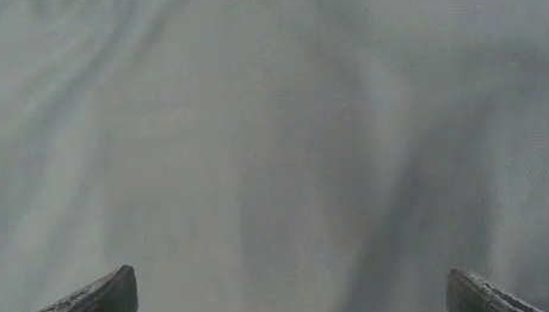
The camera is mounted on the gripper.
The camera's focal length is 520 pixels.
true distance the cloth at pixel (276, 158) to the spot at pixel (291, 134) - 1.2 cm
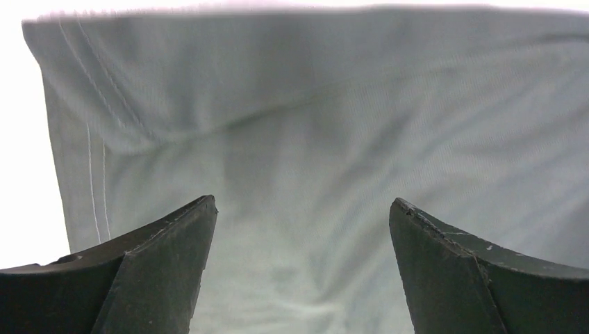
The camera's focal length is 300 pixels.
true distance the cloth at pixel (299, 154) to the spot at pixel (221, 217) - 6.2 cm
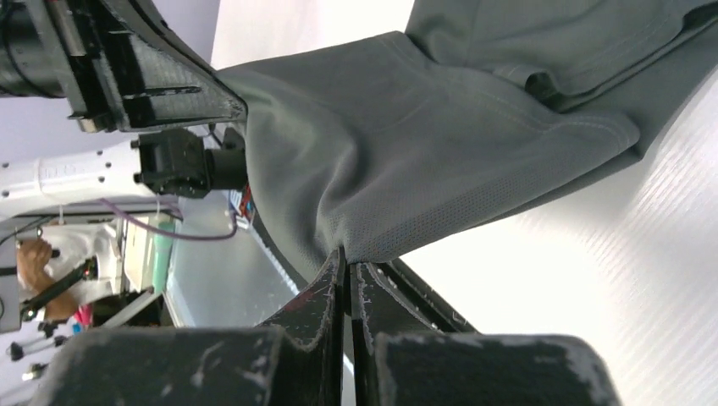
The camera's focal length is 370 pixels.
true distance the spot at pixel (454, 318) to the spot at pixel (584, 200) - 14.2 cm
